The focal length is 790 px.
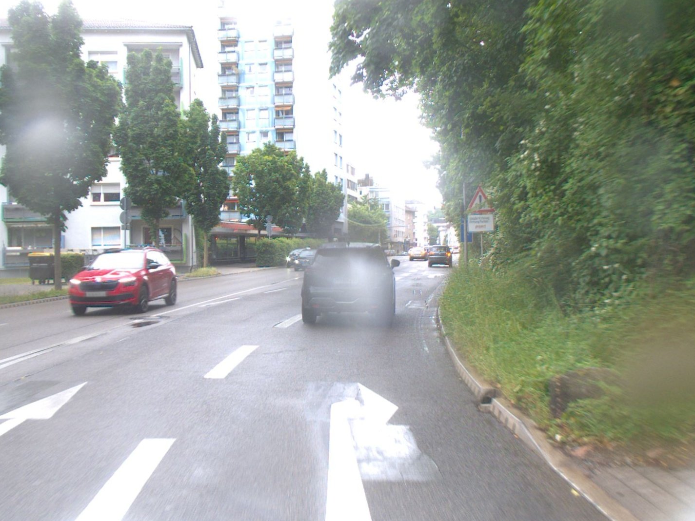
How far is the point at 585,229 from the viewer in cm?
1004

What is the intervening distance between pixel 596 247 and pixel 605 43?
105 inches

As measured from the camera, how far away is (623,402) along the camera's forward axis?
19.4ft

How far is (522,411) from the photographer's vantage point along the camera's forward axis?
704 cm

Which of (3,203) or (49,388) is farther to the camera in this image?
(3,203)

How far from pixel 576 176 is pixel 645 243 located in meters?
2.40

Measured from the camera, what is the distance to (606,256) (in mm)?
9715

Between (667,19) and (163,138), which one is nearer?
(667,19)

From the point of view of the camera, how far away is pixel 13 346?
1216cm

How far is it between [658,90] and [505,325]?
3.74 meters

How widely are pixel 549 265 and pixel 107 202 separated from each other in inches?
1724

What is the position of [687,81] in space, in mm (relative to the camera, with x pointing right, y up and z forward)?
(3031, 1521, 7138)

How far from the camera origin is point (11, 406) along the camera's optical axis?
7519 millimetres

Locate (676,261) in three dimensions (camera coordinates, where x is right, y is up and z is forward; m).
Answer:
(3.05, -0.01, 7.47)

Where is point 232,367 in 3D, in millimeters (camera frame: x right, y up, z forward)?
(-1456, -1291, 9939)

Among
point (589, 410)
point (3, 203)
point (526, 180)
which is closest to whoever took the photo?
point (589, 410)

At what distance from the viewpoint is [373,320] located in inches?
584

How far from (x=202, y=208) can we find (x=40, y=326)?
32861mm

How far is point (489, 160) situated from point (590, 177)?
6.59 m

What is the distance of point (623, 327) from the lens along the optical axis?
7.68 meters

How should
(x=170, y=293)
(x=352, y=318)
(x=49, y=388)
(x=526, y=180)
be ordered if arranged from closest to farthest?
(x=49, y=388) → (x=526, y=180) → (x=352, y=318) → (x=170, y=293)

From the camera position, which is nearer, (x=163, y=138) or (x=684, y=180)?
(x=684, y=180)

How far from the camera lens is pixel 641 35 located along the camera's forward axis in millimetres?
7051
